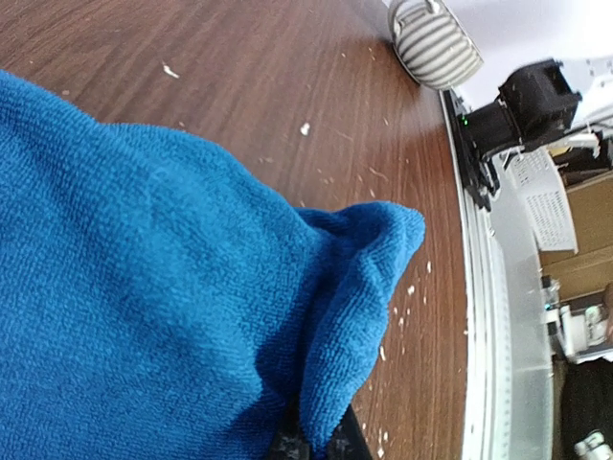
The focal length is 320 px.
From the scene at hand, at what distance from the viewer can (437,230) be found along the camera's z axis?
0.738 ft

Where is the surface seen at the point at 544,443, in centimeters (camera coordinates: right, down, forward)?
(41.5, 36.7, 39.9)

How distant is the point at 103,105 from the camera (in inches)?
3.16

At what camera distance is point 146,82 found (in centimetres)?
9.3

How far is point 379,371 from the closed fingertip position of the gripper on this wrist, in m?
0.05

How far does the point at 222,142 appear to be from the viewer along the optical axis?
111mm

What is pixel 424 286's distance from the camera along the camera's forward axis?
0.617 ft

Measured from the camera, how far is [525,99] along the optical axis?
0.28 metres

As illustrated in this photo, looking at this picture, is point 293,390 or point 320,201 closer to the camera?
point 293,390

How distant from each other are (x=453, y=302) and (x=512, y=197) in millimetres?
484

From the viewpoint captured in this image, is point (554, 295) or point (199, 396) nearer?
point (199, 396)

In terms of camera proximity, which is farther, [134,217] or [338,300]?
[338,300]

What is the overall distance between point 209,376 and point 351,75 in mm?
206

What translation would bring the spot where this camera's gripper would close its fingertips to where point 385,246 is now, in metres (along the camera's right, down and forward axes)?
(0.020, -0.051, 0.003)

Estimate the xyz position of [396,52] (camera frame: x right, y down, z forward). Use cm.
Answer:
(8.7, -20.0, 29.7)

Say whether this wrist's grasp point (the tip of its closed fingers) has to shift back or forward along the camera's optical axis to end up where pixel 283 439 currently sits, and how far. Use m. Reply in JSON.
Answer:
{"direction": "back", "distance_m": 0.027}

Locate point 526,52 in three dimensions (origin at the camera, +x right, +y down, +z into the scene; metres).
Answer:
(0.373, -0.330, 0.418)

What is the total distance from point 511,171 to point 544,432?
1.751ft

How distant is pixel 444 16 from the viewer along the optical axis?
241mm

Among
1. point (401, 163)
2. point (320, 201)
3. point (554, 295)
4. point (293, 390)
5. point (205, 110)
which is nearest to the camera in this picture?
point (293, 390)

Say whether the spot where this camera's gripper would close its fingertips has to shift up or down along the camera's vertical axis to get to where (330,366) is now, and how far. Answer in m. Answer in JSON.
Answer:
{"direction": "up", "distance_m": 0.021}

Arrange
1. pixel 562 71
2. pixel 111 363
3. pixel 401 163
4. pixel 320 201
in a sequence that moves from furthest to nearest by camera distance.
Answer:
pixel 562 71 → pixel 401 163 → pixel 320 201 → pixel 111 363

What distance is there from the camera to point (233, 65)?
0.12 metres

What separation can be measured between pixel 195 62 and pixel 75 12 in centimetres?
5.5

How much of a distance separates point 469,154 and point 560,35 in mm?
351

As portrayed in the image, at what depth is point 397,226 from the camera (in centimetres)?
10.0

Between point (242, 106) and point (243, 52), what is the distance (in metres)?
0.04
